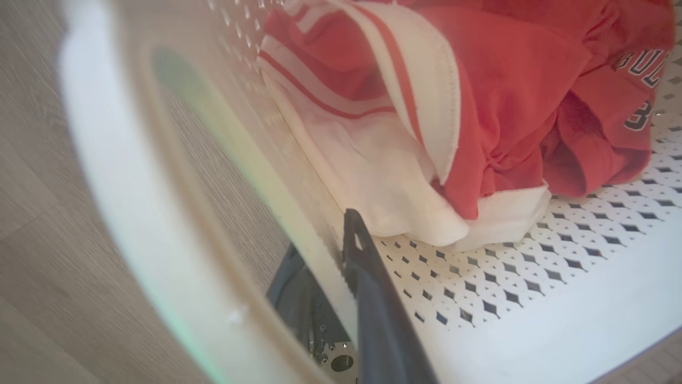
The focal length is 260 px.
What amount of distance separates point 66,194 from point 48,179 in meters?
0.03

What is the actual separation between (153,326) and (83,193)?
25.5 cm

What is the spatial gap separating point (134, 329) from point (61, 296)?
4.92 inches

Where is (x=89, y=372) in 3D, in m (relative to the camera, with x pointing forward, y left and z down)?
(0.449, 0.463, 0.353)

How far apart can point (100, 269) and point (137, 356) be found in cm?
18.8

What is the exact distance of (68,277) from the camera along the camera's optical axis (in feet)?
1.29

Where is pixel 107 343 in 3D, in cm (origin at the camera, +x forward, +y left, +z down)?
(43.9, 41.2, 28.6)

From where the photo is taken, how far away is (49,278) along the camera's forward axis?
390 millimetres

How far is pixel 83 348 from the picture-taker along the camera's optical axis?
1.421ft

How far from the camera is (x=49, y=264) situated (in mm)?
384

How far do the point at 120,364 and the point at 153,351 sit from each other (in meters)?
0.07

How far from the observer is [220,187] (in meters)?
0.40

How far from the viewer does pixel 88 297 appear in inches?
16.12

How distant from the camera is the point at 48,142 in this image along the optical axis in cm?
34.1

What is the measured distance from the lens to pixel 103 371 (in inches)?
17.84

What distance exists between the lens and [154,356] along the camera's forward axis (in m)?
0.46

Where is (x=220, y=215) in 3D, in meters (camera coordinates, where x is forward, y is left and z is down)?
(0.410, 0.188, 0.052)

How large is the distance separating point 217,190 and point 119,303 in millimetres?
266
